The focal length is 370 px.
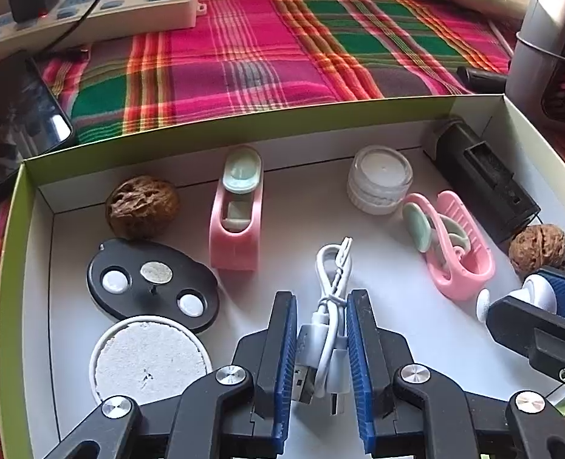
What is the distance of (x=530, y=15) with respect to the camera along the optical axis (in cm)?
16.9

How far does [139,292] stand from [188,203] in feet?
0.184

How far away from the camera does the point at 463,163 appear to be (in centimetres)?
16.1

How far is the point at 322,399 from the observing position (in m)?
0.117

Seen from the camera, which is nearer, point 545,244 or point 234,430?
point 234,430

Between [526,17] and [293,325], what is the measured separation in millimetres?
234

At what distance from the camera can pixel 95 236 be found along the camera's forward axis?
146 mm

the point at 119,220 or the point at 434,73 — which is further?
the point at 434,73

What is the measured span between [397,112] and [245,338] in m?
0.125

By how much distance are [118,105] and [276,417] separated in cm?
19.3

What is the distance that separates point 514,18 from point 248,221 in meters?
0.393

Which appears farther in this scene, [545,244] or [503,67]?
[503,67]

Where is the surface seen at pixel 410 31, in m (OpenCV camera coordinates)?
(0.114, -0.181, 0.292)

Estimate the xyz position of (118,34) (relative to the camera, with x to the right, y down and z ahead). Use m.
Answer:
(-0.136, -0.152, 0.249)

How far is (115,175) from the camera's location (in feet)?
0.477

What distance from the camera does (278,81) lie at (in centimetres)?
21.6

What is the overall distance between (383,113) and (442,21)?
255 mm

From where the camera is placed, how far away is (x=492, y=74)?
9.38 inches

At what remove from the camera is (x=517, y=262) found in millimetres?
135

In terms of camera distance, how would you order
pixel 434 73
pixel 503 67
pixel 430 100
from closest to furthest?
pixel 430 100 < pixel 434 73 < pixel 503 67

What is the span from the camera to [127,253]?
12.1 cm

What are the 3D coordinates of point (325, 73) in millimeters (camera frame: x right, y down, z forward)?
(27, -103, 230)

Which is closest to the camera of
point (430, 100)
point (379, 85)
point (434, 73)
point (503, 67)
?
point (430, 100)
